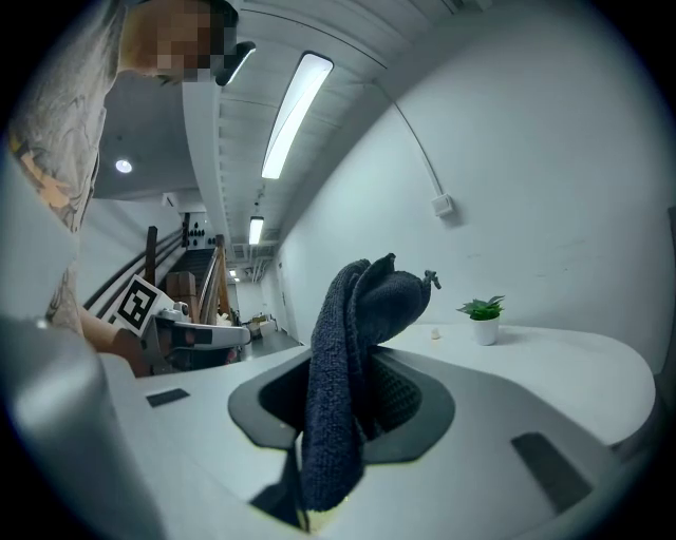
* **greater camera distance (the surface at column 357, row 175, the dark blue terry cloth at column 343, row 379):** surface at column 357, row 175
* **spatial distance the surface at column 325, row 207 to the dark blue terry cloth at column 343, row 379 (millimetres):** 1806
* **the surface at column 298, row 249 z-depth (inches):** 97.5
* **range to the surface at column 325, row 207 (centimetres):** 171.1
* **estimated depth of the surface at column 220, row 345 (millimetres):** 168
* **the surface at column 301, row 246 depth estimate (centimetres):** 236.2
